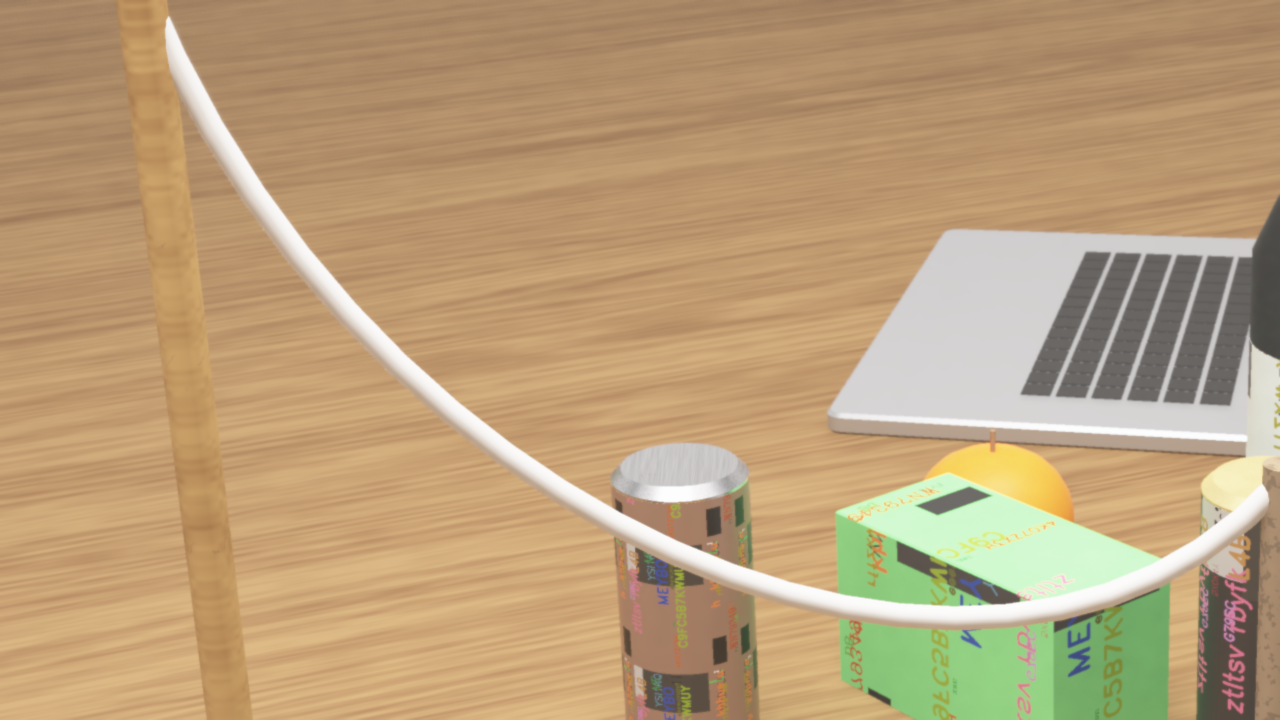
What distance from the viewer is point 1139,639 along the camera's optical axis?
3.161 ft

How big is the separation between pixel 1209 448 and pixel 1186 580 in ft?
0.505

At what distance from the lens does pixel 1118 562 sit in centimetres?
96.5

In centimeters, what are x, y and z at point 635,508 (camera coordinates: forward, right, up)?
(92.4, -0.2, -5.6)

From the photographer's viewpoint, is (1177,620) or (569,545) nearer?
(1177,620)

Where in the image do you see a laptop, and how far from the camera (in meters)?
(1064,345), 1.406 meters

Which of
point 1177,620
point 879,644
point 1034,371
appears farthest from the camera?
point 1034,371

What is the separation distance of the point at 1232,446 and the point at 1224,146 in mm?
628

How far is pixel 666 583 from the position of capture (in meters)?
0.928

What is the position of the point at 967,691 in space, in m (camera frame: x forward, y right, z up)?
(0.985, 0.131, -0.132)

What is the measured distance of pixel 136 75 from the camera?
0.713m

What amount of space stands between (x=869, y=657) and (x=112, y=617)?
1.199 feet

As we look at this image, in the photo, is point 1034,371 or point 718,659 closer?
point 718,659

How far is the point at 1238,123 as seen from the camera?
1906 mm

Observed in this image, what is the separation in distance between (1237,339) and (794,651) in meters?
0.437

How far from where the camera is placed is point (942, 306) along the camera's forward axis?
1487 millimetres

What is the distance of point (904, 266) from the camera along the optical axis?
5.272ft

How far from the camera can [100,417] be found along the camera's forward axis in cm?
142.0
